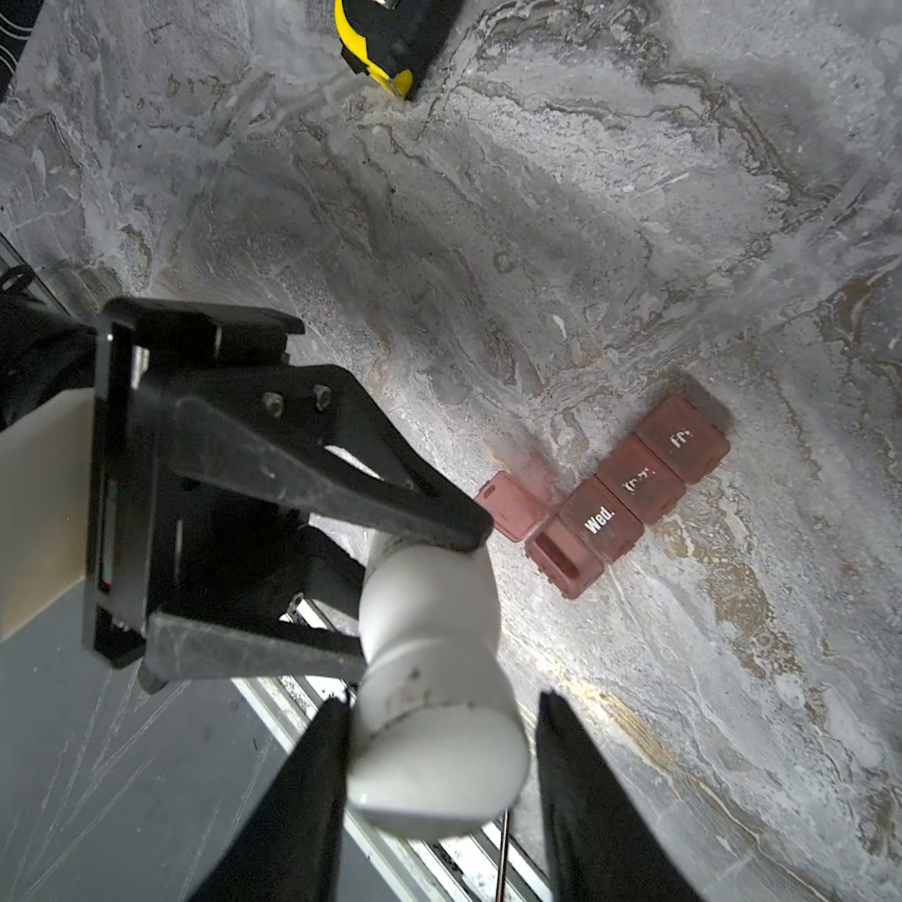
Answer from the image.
### The black-and-yellow tape measure — how far ahead of the fingertips along the approach axis? A rough figure will do.
30 centimetres

### In the gripper's own coordinates, how far up or down is the black-and-yellow tape measure from its approach axis? A rough figure will do.
15 centimetres up

### How far to the left or right of where the gripper is pointing is the black-and-yellow tape measure? A rough figure will do.
3 centimetres left

